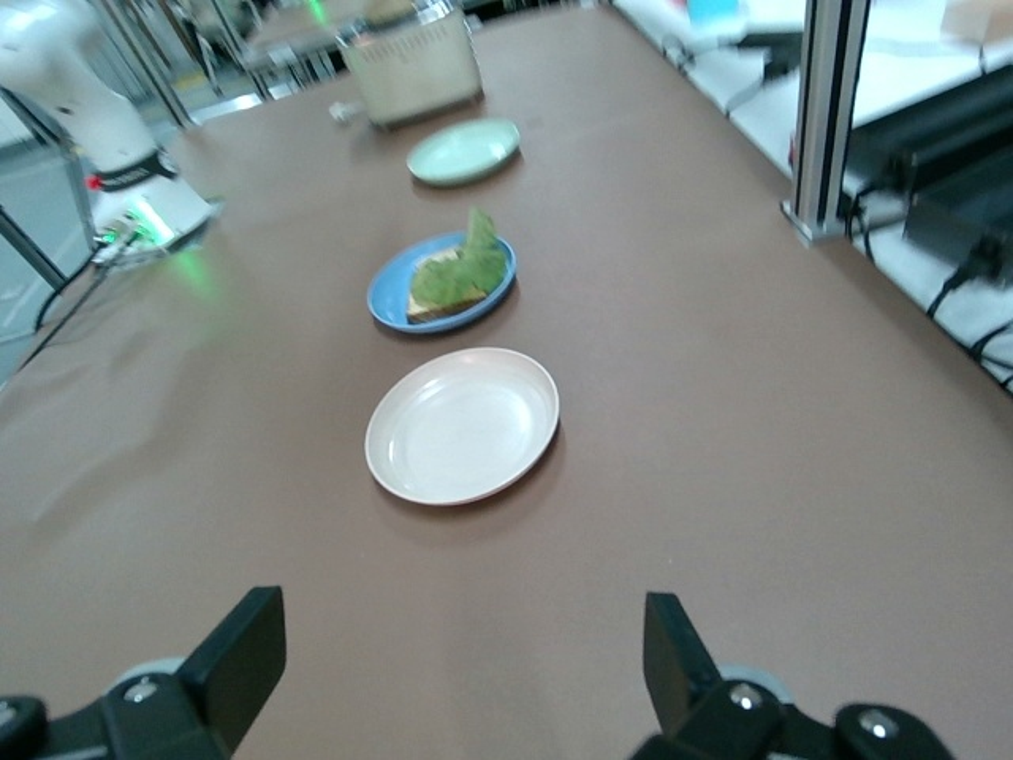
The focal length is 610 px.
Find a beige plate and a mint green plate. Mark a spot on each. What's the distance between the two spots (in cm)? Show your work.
Beige plate: pixel (462, 425), depth ≈ 62.1 cm
Mint green plate: pixel (466, 154), depth ≈ 107.3 cm
Gap in the image plane ≈ 44.4 cm
Depth gap = 107.3 - 62.1 = 45.2 cm
Total distance = √(gap in the image plane² + depth gap²) = √(44.4² + 45.2²) = 63.4 cm
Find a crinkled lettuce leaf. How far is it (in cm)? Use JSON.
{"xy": [459, 269], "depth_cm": 77.1}
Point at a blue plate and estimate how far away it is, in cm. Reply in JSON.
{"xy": [398, 293], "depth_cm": 80.6}
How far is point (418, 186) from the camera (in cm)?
105.5
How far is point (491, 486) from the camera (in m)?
0.544
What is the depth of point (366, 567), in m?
0.539
